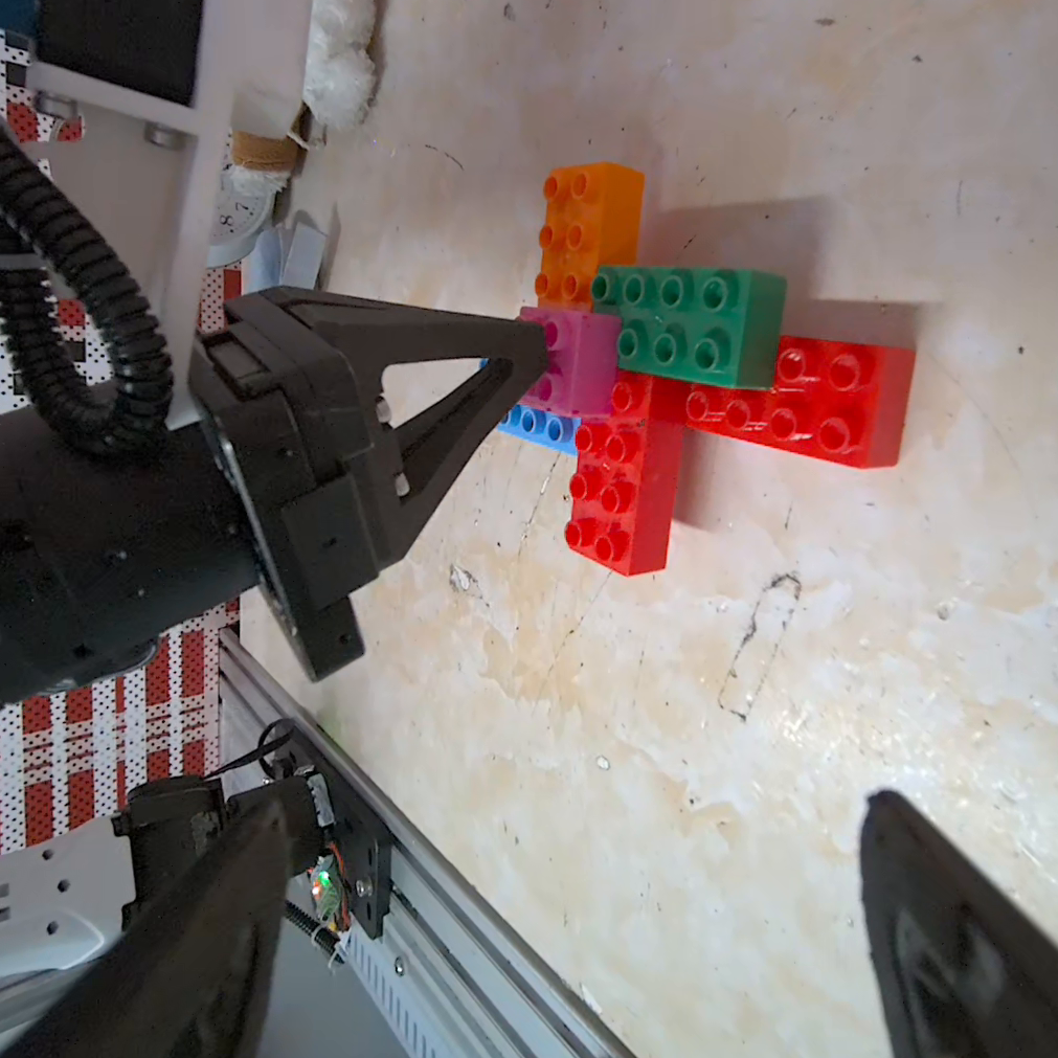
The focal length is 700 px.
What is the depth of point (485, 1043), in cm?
37.2
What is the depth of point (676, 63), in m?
0.263
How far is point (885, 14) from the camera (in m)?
0.203
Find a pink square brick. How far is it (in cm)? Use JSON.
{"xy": [577, 383], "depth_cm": 22.6}
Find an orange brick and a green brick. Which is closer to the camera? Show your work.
Orange brick: pixel (590, 195), depth ≈ 24.0 cm
Green brick: pixel (702, 317), depth ≈ 20.7 cm
Depths: 20.7 < 24.0
Closer to the camera: green brick
